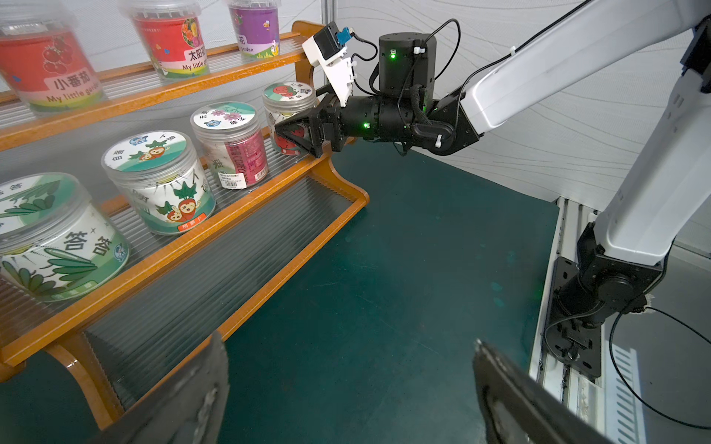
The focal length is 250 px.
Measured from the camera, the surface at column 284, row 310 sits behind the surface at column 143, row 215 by 11.8cm.
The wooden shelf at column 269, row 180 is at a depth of 37.1cm.
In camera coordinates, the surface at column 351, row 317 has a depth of 39.6cm.
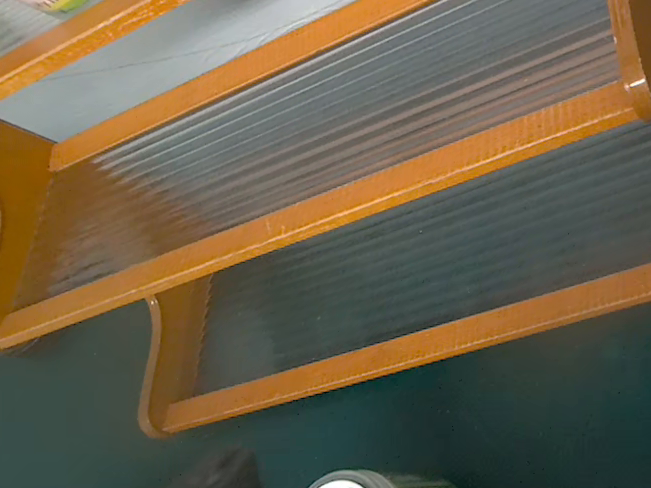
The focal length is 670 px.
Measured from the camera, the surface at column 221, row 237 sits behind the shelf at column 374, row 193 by 7.0cm.
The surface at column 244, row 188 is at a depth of 48.0cm.
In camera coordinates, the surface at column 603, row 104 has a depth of 30.4cm.
